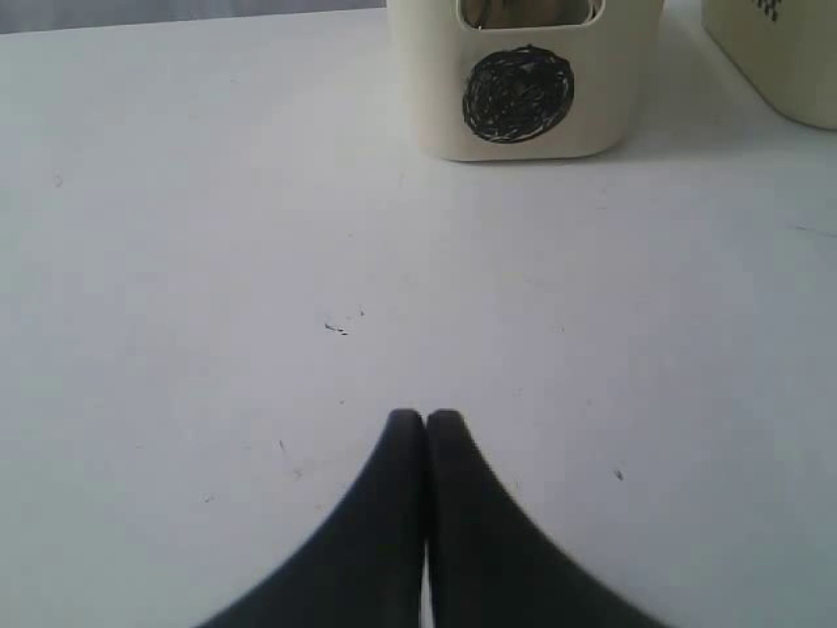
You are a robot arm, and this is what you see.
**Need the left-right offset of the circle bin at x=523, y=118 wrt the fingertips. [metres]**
Roughly 0.061 metres right.

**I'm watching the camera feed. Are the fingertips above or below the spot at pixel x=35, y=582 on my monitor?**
The fingertips appear above the spot at pixel x=35, y=582 in the shot.

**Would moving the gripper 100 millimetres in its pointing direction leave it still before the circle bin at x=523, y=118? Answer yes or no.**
Yes.

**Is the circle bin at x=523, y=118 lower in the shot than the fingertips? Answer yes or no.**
No.

